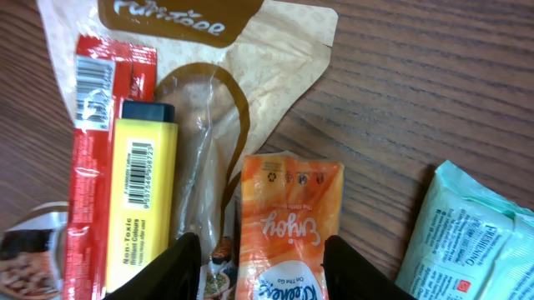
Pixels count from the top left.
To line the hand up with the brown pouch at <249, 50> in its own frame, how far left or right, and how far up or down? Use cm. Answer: 1 centimetre left; 6 centimetres up.
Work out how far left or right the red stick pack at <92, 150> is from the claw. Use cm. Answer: 8 centimetres left.
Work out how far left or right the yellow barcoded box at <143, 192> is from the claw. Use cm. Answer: 5 centimetres left.
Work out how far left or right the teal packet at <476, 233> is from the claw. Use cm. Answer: 9 centimetres right.
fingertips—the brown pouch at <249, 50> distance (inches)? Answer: ~3 inches.
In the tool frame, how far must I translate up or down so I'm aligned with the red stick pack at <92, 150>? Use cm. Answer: 2 centimetres up.
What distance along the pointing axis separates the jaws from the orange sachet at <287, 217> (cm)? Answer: ~2 centimetres.
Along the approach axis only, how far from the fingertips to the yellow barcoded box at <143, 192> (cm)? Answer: ~2 centimetres.
